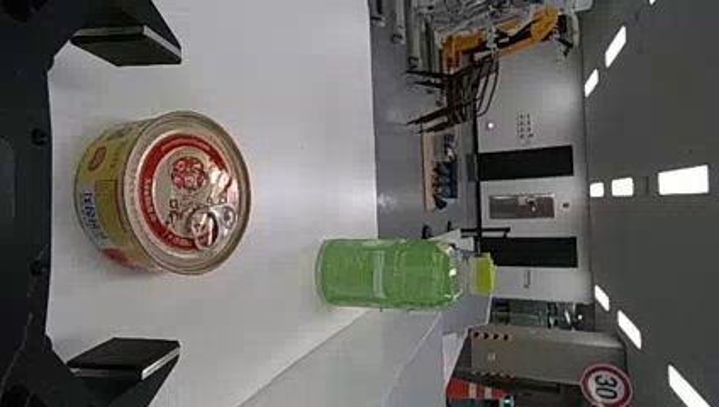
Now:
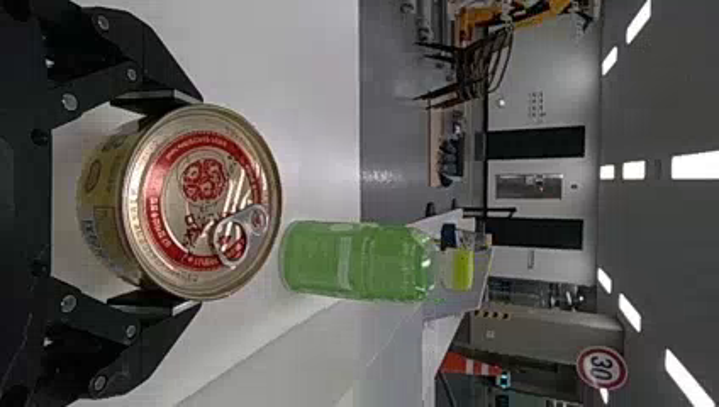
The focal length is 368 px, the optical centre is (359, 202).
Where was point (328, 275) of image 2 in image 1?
[363, 286]
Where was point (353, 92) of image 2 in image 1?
[368, 122]
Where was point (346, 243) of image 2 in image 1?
[380, 256]
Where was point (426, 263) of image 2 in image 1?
[452, 272]
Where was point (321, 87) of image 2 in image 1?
[344, 118]
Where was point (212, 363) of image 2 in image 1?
[268, 368]
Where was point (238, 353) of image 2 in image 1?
[287, 360]
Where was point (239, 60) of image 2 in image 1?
[284, 98]
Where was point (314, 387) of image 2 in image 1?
[364, 384]
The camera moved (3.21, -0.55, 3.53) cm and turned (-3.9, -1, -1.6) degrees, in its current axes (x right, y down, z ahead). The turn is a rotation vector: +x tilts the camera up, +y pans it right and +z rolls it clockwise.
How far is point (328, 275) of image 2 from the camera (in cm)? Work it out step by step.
Same point in image 1: (363, 286)
Lens distortion: small
Without the rotation = (363, 286) rotated by (3.9, 1, 1.6) degrees = (367, 260)
Disparity in x = 367 − 328 = 39 px
Pixels from centre = 367 − 359 = 8 px
Depth = (focal length × move right − pixels from centre × move ahead) ÷ disparity = (368 × 3.21 − 8 × 3.53) ÷ 39 = (1181.28 − 28.24) ÷ 39 = 1153.04 ÷ 39 = 29.6 cm
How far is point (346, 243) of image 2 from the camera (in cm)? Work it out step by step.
Same point in image 1: (380, 256)
Lens distortion: small
Without the rotation = (380, 256) rotated by (3.9, 1, 1.6) degrees = (385, 231)
Disparity in x = 385 − 346 = 39 px
Pixels from centre = 385 − 359 = 26 px
Depth = (focal length × move right − pixels from centre × move ahead) ÷ disparity = (368 × 3.21 − 26 × 3.53) ÷ 39 = (1181.28 − 91.78) ÷ 39 = 1089.5 ÷ 39 = 27.9 cm
